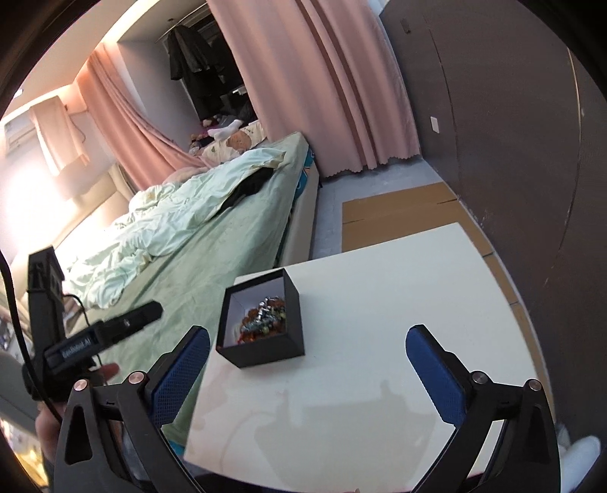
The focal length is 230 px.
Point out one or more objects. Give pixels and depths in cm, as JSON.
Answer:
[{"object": "box", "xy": [265, 350], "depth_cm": 27.4}]

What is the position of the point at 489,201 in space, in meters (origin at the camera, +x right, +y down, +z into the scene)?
(0.730, -0.239, 0.704)

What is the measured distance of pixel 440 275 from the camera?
290mm

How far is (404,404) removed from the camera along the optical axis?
195mm

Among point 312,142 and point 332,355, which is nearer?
point 332,355

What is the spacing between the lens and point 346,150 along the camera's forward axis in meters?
1.509

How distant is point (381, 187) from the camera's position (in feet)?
4.623

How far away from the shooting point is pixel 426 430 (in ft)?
0.532

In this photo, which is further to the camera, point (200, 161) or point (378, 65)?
point (200, 161)

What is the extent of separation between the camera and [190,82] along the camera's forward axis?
1.461m

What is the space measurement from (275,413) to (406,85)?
5.999 feet

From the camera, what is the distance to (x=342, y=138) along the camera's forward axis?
144.3 cm

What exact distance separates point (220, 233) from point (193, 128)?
2.168 m

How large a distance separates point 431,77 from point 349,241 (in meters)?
0.980

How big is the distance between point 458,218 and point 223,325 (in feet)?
3.614

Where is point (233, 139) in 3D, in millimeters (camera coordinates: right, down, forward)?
(-584, -973, 1631)

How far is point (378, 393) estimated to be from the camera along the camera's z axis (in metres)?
0.216

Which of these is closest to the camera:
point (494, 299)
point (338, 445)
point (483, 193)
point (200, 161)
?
point (338, 445)
